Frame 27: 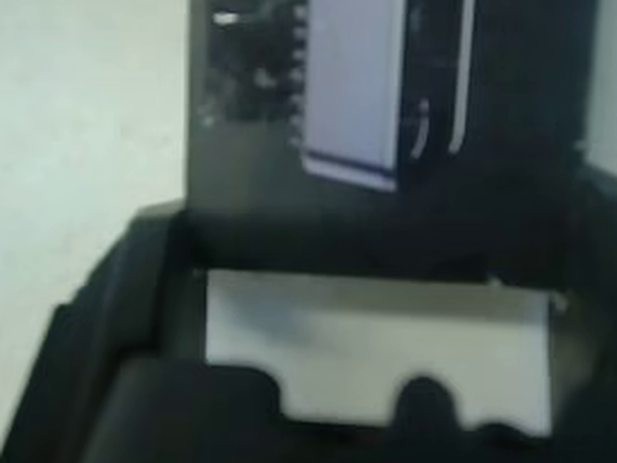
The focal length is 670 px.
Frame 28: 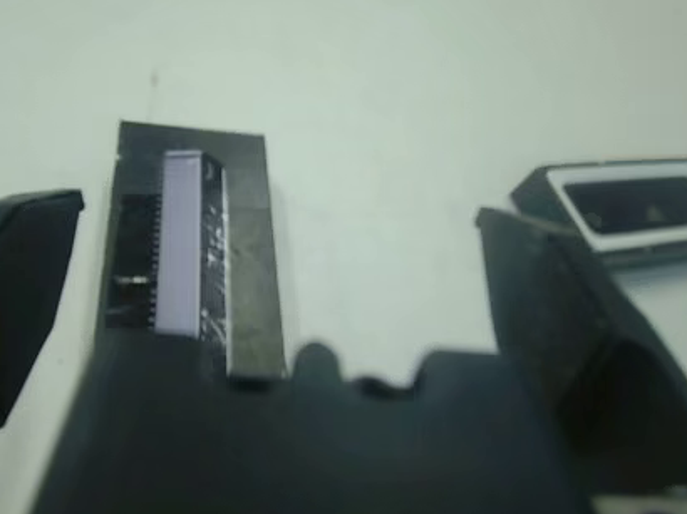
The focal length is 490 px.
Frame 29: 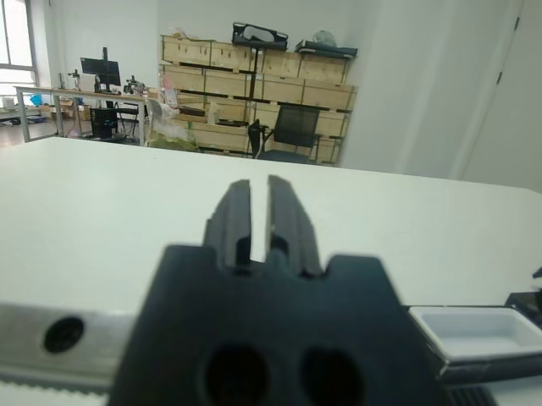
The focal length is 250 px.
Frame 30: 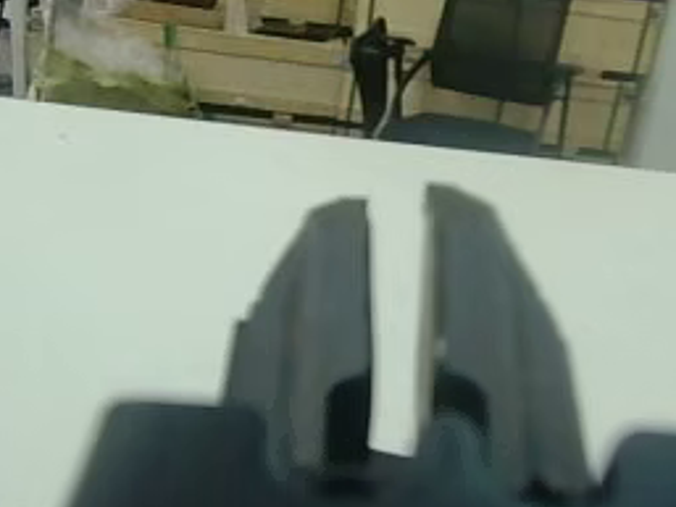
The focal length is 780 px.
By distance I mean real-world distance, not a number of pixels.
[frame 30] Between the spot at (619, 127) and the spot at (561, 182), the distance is 218.9cm.
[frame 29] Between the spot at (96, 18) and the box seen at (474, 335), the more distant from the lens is the spot at (96, 18).
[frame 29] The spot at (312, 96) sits 246.3cm from the camera.
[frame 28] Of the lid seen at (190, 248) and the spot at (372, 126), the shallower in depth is the lid seen at (190, 248).
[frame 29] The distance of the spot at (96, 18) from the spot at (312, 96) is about 261.9cm.
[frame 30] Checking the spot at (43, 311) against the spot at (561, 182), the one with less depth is the spot at (43, 311).
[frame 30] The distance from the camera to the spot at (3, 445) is 23.9cm.
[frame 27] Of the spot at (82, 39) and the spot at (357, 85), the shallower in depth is the spot at (357, 85).
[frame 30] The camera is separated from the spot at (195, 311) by 33.7cm.
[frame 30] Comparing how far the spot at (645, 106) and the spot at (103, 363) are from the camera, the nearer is the spot at (103, 363).
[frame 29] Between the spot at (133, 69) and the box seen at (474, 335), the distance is 360.9cm.
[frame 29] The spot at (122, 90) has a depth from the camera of 289.6cm.
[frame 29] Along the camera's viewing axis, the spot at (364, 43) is 232.0cm out.
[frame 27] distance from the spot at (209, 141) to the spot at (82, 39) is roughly 4.2cm
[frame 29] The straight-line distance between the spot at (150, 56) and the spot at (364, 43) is 230.2cm.
